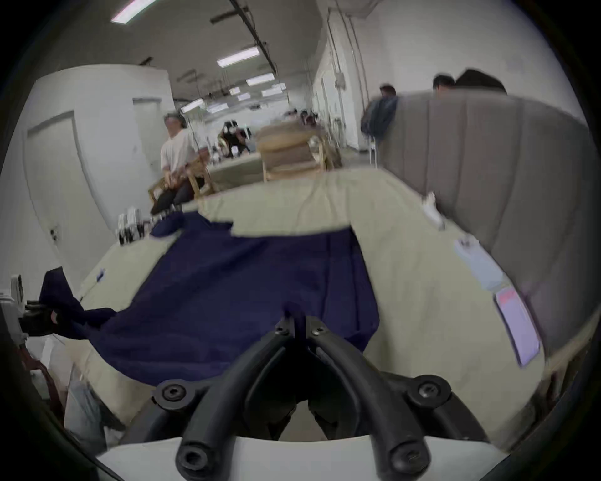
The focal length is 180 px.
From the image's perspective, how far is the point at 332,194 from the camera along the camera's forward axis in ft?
2.12

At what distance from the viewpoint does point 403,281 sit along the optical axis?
0.965 ft

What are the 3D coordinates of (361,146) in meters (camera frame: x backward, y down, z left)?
(-3.058, -1.868, -1.189)

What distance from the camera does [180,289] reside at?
0.36m

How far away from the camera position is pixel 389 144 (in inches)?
25.50

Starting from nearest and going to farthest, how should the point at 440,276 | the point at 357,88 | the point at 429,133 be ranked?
the point at 440,276, the point at 429,133, the point at 357,88

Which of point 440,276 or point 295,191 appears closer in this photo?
point 440,276

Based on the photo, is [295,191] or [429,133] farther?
[295,191]

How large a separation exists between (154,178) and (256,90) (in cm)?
573.8

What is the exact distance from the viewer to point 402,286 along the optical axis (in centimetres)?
28.5

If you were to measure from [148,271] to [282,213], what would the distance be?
0.52 meters

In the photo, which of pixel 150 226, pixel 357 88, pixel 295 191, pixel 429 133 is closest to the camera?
pixel 429 133

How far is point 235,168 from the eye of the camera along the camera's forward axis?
1876 millimetres

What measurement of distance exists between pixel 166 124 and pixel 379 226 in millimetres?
1793

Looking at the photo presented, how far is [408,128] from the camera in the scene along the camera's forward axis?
47.7 centimetres

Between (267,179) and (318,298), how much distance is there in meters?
1.39

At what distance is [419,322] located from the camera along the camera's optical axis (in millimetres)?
223

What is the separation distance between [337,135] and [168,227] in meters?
4.77

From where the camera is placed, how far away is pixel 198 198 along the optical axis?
1212 mm

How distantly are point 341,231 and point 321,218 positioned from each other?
3.74 inches

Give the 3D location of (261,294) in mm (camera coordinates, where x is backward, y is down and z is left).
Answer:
(-312, 98, 71)

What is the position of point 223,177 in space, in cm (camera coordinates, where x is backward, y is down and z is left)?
(-193.9, -76.5, 92.8)

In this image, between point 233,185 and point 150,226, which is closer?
point 150,226
